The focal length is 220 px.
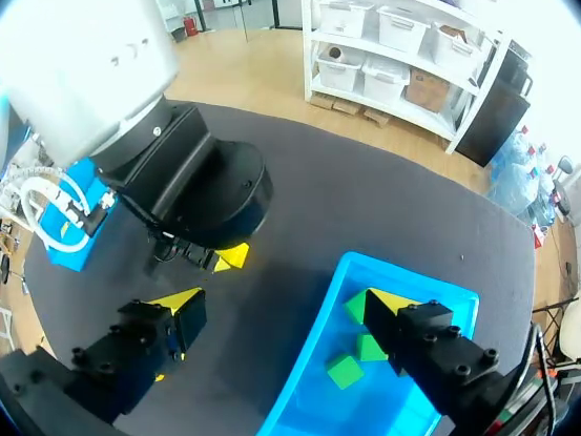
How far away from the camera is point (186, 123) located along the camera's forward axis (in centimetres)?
11.1

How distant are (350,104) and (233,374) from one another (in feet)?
5.166

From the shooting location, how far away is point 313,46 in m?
1.104

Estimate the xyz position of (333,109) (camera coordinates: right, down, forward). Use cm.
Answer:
(30.0, -75.8, 140.6)

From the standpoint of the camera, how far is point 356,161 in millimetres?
329

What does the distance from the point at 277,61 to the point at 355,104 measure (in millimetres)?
1052

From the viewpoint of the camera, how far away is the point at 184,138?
0.372 ft

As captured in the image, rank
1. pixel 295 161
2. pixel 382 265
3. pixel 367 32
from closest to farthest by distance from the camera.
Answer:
pixel 382 265, pixel 295 161, pixel 367 32

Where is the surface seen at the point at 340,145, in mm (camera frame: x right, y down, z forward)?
(82, -119, 344)

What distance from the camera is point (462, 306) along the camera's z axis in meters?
0.179

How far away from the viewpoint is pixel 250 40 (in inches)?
84.65

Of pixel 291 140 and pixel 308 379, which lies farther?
pixel 291 140

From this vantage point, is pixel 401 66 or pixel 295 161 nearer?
pixel 295 161

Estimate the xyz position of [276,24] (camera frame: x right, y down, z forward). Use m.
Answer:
(-0.206, -2.735, 2.250)

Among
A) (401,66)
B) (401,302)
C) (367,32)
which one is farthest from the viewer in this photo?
(401,66)

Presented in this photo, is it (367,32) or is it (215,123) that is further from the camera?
(367,32)

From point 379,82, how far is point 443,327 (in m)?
1.409

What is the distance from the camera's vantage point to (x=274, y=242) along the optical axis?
11.14 inches

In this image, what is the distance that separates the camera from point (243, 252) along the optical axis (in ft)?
0.870

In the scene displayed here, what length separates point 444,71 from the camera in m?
0.779

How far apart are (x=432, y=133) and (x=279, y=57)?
5.378ft

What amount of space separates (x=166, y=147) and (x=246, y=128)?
0.300m

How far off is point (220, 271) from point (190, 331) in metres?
0.198
